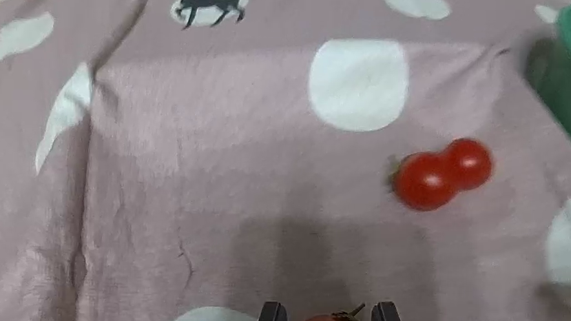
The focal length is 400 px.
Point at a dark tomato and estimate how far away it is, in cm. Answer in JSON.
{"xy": [421, 181], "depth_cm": 18.8}
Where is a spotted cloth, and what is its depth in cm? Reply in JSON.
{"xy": [173, 79], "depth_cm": 20.7}
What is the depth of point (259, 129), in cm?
22.1
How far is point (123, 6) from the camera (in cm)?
28.6
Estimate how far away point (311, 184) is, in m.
0.205
